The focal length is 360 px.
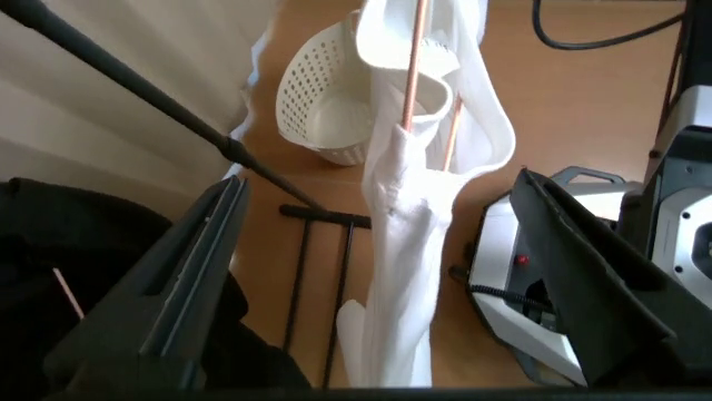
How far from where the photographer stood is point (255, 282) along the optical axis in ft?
4.398

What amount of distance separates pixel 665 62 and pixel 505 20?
1.783 ft

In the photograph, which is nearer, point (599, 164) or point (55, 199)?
point (55, 199)

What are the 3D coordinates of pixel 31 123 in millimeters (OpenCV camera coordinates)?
(-600, -144, 667)

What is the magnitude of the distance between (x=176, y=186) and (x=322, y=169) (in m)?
0.518

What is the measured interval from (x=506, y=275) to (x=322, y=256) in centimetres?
62.7

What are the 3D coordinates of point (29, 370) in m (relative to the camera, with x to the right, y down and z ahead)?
(-0.278, 0.146, 0.307)

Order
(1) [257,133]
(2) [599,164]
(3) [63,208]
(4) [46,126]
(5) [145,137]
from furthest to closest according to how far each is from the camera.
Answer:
1. (1) [257,133]
2. (2) [599,164]
3. (5) [145,137]
4. (4) [46,126]
5. (3) [63,208]

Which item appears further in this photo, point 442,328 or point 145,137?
point 442,328

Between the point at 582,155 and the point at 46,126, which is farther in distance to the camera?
the point at 582,155

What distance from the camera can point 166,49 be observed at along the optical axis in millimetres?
969

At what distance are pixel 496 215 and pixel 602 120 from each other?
56.1cm

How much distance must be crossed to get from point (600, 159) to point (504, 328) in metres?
0.656

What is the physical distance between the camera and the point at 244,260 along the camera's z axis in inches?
53.53

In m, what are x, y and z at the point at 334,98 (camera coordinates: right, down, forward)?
(-0.074, -0.394, 1.400)

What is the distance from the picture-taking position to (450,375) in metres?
1.165

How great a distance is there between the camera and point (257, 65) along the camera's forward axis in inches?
60.47

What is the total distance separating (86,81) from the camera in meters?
0.760

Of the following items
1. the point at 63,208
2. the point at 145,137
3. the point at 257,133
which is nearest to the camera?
the point at 63,208

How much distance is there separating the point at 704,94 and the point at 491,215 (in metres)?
0.650

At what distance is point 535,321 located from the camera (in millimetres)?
1004

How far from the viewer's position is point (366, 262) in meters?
1.282

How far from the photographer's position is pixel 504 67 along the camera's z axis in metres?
1.321
